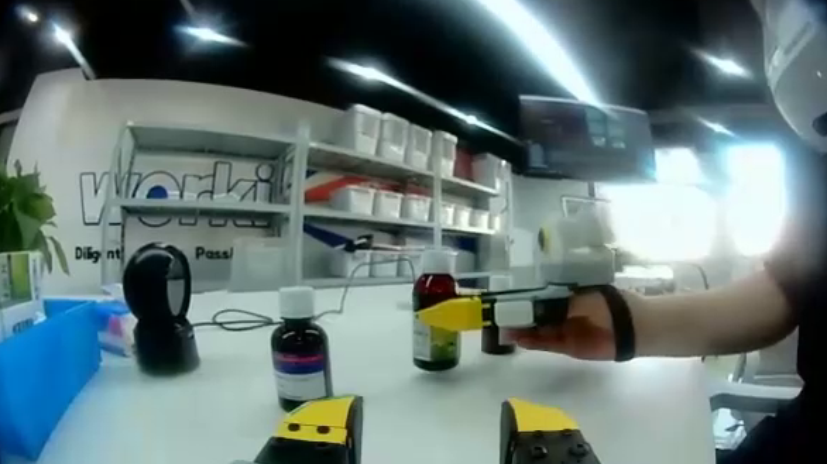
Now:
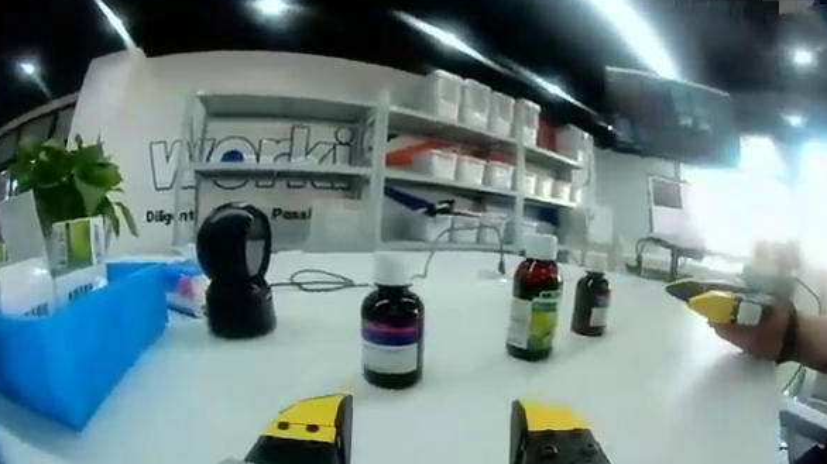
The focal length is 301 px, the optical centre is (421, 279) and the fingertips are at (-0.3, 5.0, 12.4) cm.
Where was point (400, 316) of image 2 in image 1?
[304, 346]
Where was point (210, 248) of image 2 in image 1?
[136, 288]
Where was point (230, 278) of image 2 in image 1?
[155, 317]
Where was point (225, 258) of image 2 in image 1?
[150, 298]
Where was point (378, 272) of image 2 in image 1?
[284, 306]
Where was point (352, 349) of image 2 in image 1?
[268, 380]
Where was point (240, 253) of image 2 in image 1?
[163, 292]
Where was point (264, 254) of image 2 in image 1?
[185, 294]
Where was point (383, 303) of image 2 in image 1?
[289, 335]
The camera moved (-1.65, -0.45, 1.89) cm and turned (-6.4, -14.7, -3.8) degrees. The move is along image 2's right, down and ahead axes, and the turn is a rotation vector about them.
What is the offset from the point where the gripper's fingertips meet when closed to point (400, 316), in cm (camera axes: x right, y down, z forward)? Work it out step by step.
Same point in image 1: (304, 346)
Lens distortion: too large to triangulate
Depth by eye ~ 20.2 cm
Right of the camera = (x - centre x) * depth / focal length = (400 - 421) * 20.2 / 301 = -1.4 cm
Down from the camera = (y - centre y) * depth / focal length = (316 - 279) * 20.2 / 301 = 2.5 cm
From the fingertips = (right, down, depth) - fingertips = (-1.4, 2.5, 20.2) - (-0.3, 5.0, 12.4) = (-1.1, -2.5, 7.8) cm
Between the fingers? no
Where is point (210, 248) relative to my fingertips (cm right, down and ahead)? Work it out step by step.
Same point in image 1: (136, 288)
Lens distortion: too large to triangulate
Depth by eye ~ 24.7 cm
Right of the camera ~ -21.2 cm
Down from the camera ~ -3.1 cm
From the fingertips = (right, down, depth) - fingertips = (-21.2, -3.1, 24.7) - (-0.3, 5.0, 12.4) = (-20.9, -8.1, 12.3) cm
Between the fingers? no
